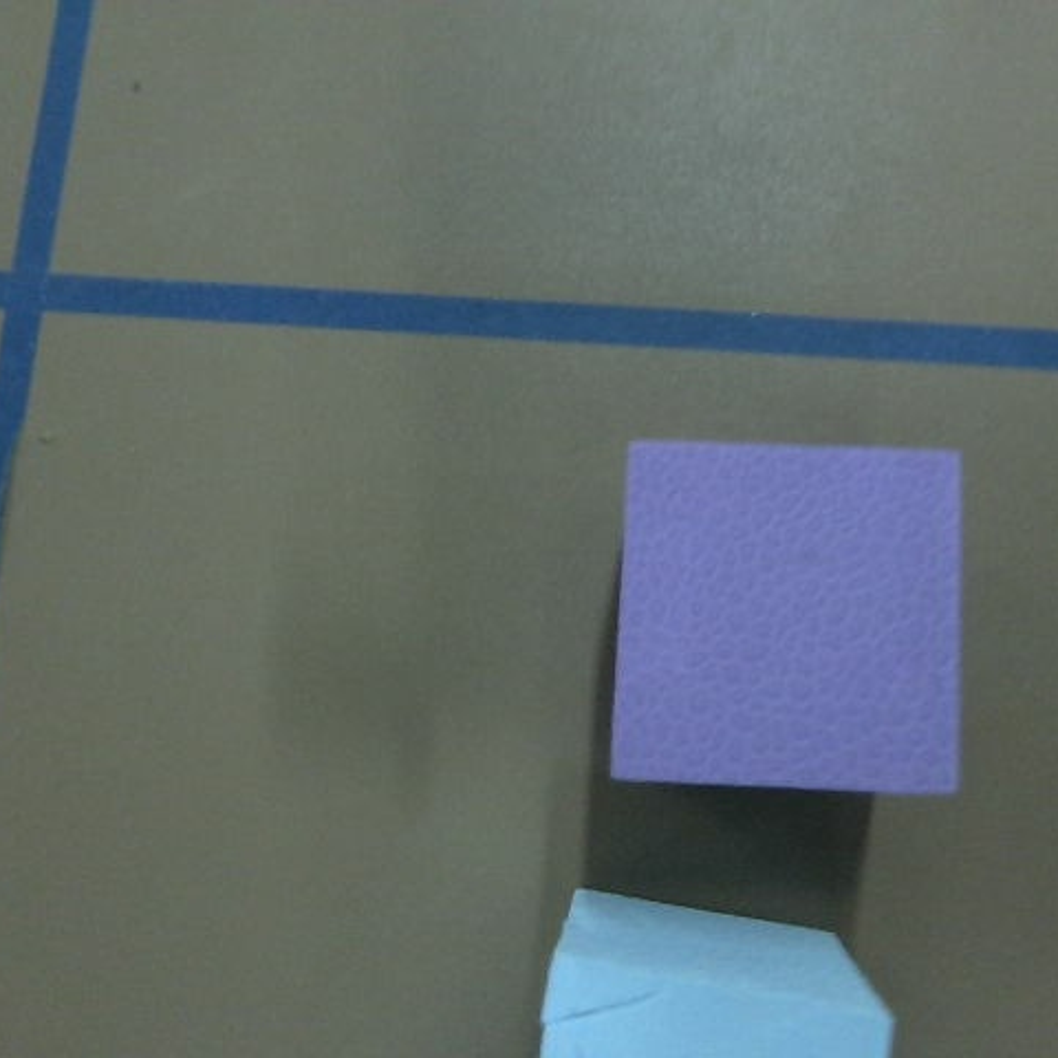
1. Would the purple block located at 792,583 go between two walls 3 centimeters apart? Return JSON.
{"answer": false}
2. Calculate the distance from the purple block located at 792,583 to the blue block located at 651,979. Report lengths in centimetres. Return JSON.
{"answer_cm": 7.3}
